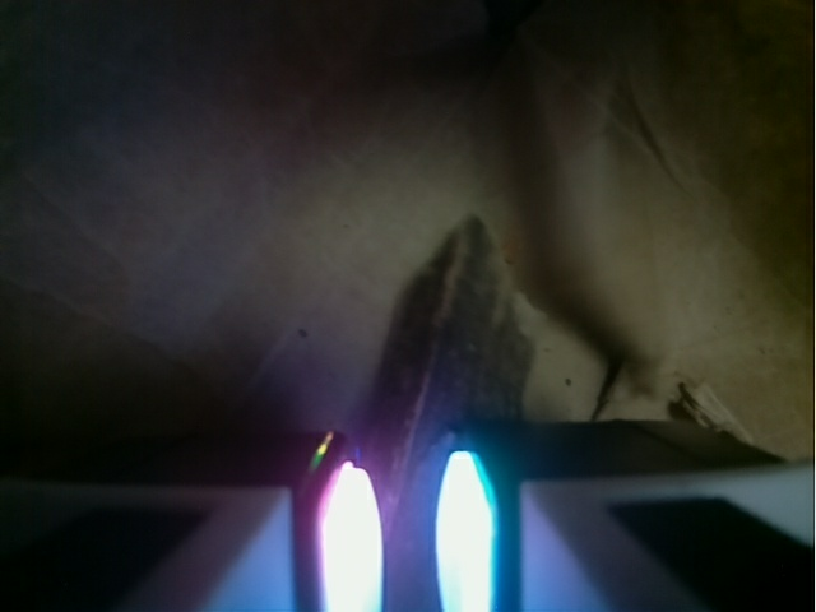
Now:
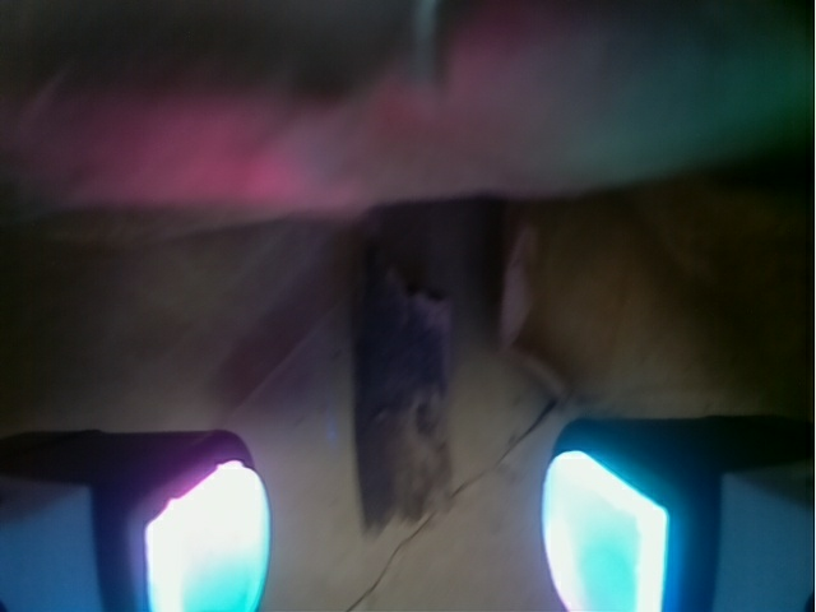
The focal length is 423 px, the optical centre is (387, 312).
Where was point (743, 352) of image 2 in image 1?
[775, 284]
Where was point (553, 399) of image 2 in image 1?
[611, 370]
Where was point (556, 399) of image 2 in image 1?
[614, 370]
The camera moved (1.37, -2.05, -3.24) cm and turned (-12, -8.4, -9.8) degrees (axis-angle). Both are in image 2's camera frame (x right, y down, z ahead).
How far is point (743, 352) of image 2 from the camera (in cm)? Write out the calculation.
Match in image 1: (775, 284)
Lens distortion: too large to triangulate
Estimated depth: about 12.0 cm
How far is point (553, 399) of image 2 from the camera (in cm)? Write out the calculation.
Match in image 1: (611, 370)
Lens distortion: small
With the camera's turn undone = (611, 370) rotated by (12, 8.4, 9.8) degrees = (686, 328)
Shift in x = 686 - 553 = 133 px
Pixels from centre = 686 - 387 = 299 px
Depth = (focal length * move right - pixels from centre * move ahead) / shift = (423 * 1.37 - 299 * (-3.24)) / 133 = (579.51 - (-968.76)) / 133 = 1548.27 / 133 = 11.6 cm
